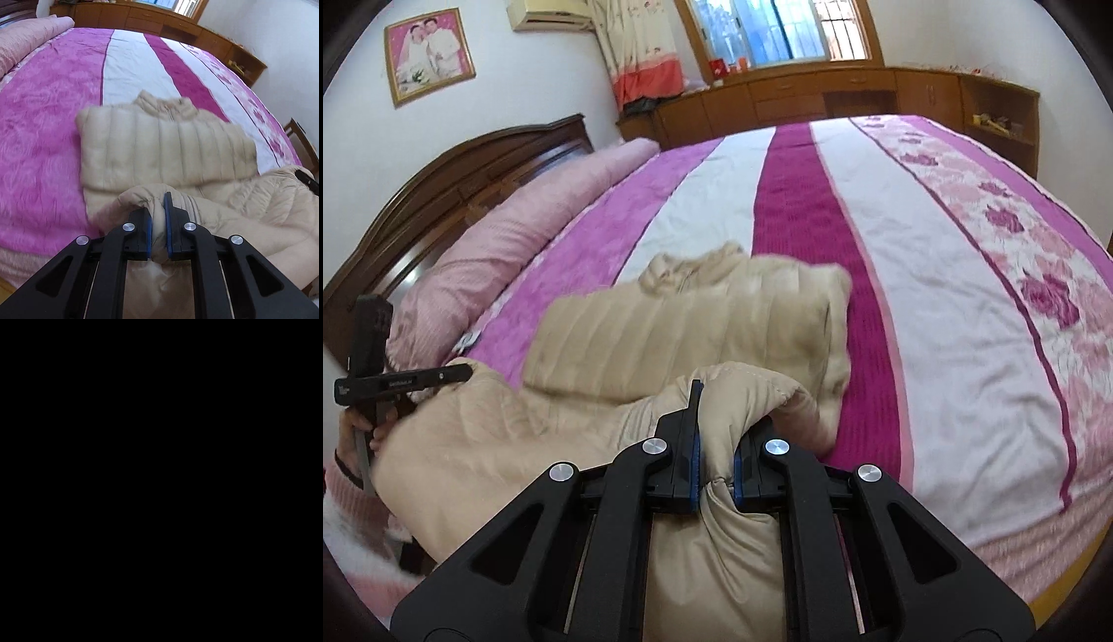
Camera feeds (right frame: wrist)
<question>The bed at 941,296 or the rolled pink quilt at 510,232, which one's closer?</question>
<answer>bed</answer>
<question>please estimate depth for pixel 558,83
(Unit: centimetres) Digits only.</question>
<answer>145.1</answer>
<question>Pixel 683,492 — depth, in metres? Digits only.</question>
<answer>0.069</answer>
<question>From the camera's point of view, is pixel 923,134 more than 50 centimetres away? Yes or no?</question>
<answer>yes</answer>
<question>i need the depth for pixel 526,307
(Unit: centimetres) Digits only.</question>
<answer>64.3</answer>
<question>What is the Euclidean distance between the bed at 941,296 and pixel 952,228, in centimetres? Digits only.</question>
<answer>18.7</answer>
